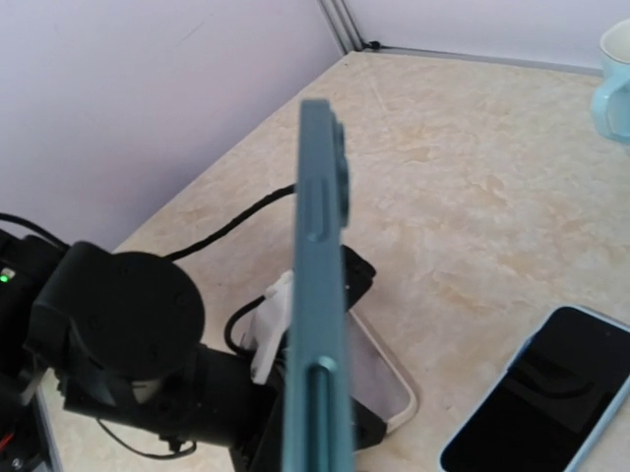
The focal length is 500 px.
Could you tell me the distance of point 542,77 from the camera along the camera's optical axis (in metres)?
0.554

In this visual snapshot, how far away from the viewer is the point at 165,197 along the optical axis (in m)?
0.807

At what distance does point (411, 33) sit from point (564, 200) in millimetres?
447

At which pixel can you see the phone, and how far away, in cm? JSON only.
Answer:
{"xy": [319, 295], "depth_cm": 7.0}

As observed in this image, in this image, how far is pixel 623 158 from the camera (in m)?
0.414

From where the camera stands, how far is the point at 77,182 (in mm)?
714

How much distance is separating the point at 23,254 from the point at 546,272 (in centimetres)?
36.5

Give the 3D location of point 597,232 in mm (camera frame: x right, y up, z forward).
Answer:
(234, 3, 376)

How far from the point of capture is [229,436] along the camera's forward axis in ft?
0.889

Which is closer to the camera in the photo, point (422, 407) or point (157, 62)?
point (422, 407)

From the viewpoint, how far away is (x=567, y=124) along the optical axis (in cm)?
47.9

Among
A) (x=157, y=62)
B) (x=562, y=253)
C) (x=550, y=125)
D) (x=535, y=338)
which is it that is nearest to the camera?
(x=535, y=338)

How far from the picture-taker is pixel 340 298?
0.069 metres

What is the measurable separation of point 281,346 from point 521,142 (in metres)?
0.349

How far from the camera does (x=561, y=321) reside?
327 mm

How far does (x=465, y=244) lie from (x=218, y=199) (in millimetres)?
376

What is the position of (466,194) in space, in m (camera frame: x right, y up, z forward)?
(0.152, 0.041, 0.477)

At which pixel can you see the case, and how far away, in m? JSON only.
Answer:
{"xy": [382, 379], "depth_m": 0.377}

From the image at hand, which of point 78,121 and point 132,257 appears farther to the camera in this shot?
point 78,121
